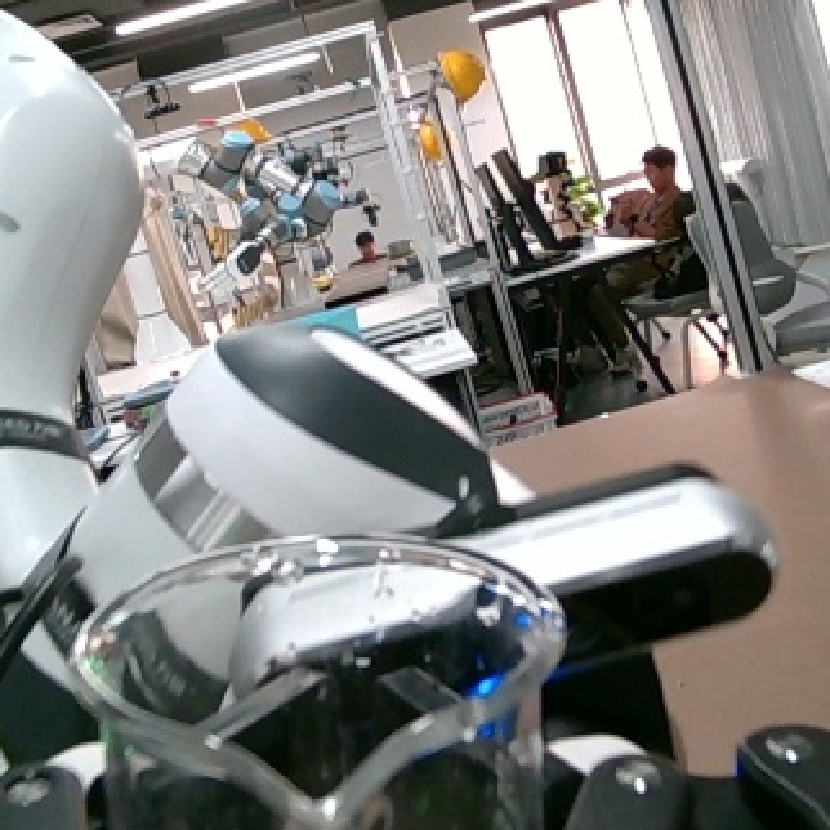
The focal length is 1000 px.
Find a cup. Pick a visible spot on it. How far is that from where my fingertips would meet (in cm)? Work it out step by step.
Where the fingertips would meet: pixel (365, 678), depth ≈ 16.4 cm
Cup: pixel (313, 704), depth ≈ 11.5 cm
Ahead = object depth − fingertip depth = 11.5 − 16.4 = -4.9 cm
Right of the fingertips ≈ -0.3 cm
Down from the fingertips ≈ -1.5 cm
Straight-line distance = √(ahead² + right² + down²) = √((-4.9)² + (-0.3)² + (-1.5)²) = 5.1 cm
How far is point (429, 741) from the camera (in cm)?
10.4
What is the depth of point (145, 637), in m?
0.127
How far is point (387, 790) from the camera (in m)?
0.099
